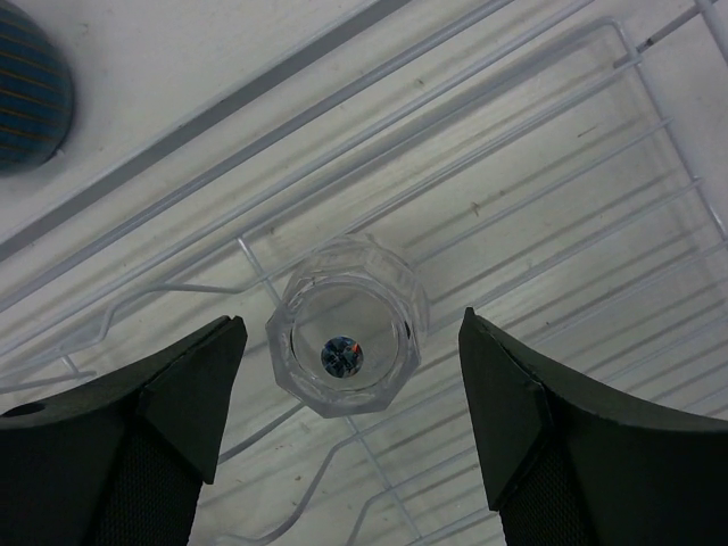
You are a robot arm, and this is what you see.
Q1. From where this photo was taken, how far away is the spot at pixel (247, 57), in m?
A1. 0.212

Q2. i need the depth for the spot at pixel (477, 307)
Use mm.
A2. 221

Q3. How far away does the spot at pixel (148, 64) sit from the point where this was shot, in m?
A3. 0.215

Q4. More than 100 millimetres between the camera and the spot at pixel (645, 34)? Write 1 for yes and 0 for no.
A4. 1

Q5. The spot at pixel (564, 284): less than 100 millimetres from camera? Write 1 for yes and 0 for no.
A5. 0

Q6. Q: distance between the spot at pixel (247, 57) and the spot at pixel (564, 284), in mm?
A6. 189

